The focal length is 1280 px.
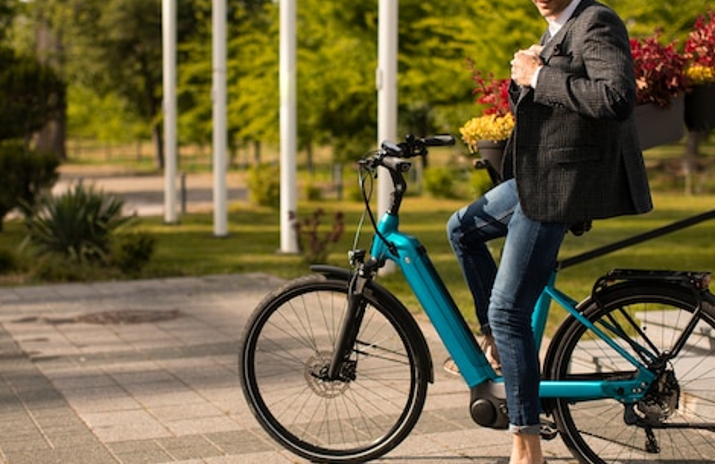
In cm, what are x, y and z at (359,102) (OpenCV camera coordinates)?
(5, -304, 3004)

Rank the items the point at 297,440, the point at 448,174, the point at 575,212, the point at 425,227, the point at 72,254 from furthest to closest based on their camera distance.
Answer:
1. the point at 448,174
2. the point at 425,227
3. the point at 72,254
4. the point at 297,440
5. the point at 575,212

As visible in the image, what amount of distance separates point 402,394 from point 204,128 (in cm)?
3917

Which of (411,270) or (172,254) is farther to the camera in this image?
(172,254)

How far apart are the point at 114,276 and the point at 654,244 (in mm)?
7258

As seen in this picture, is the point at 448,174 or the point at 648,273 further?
the point at 448,174

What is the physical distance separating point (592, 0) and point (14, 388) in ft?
14.4

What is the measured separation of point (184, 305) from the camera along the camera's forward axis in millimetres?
11119

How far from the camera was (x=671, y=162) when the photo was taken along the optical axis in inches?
1391

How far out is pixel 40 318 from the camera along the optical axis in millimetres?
10439

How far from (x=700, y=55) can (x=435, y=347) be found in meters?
2.61

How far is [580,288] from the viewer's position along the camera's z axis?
1197 centimetres

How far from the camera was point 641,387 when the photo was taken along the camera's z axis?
16.7ft

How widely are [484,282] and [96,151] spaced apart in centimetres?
6816

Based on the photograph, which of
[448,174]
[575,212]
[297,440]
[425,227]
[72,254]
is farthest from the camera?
[448,174]

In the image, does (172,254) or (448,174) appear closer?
(172,254)

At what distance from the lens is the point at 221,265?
47.2 feet

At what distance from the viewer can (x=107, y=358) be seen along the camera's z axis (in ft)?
28.2

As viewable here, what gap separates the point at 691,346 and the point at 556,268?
1.15 meters

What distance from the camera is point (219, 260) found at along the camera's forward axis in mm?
14951

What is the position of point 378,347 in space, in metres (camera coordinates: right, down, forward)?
(0.09, 0.50, 5.57)

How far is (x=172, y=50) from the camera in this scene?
20.1m

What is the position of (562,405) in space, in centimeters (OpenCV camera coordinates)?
(83, 71, 523)
